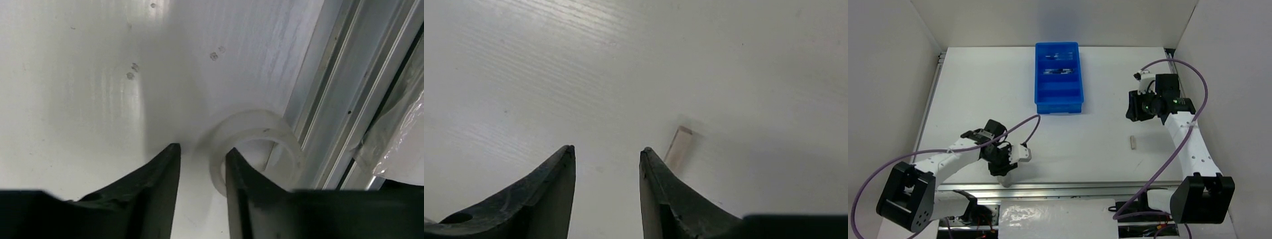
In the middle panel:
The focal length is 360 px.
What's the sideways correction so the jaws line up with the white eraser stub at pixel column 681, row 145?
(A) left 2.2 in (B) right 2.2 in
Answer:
B
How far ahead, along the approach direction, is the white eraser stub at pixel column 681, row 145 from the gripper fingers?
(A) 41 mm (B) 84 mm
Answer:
B
